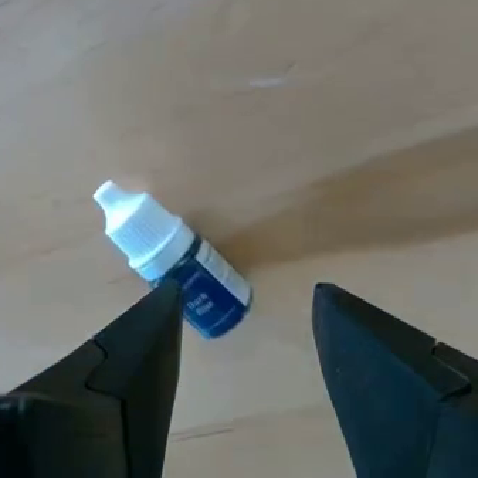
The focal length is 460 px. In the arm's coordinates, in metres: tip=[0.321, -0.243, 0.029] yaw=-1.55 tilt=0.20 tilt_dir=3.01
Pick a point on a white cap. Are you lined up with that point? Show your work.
White cap: at (148, 231)
Spot straight below the gripper: (252, 254)
Gap right in the image ≈ -0.026 m
Gap up in the image ≈ 0.015 m
Image right, in the arm's axes = (cos(yaw), sin(yaw)) = (cos(-1.55), sin(-1.55)) = (0.021, -1.000)
Image up, in the arm's axes = (-sin(yaw), cos(yaw)) = (1.000, 0.021)
Move = gap right * image right + gap up * image up = -0.026 * (0.021, -1.000) + 0.015 * (1.000, 0.021) = (0.014, 0.026) m
Target = tip + move = (0.321, -0.243) + (0.014, 0.026) = (0.335, -0.217) m
Length of the move = sqrt(0.014^2 + 0.026^2) = 0.030 m
Lined up (within 0.02 m)? 0.030 >= 0.02, so no
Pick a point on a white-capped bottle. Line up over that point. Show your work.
White-capped bottle: at (168, 251)
Spot straight below the gripper: (252, 254)
Gap right in the image ≈ -0.021 m
Gap up in the image ≈ 0.009 m
Image right, in the arm's axes = (cos(yaw), sin(yaw)) = (cos(-1.55), sin(-1.55)) = (0.021, -1.000)
Image up, in the arm's axes = (-sin(yaw), cos(yaw)) = (1.000, 0.021)
Move = gap right * image right + gap up * image up = -0.021 * (0.021, -1.000) + 0.009 * (1.000, 0.021) = (0.009, 0.021) m
Target = tip + move = (0.321, -0.243) + (0.009, 0.021) = (0.330, -0.222) m
Length of the move = sqrt(0.009^2 + 0.021^2) = 0.023 m
Lined up before moving (within 0.02 m)? 0.023 >= 0.02, so no
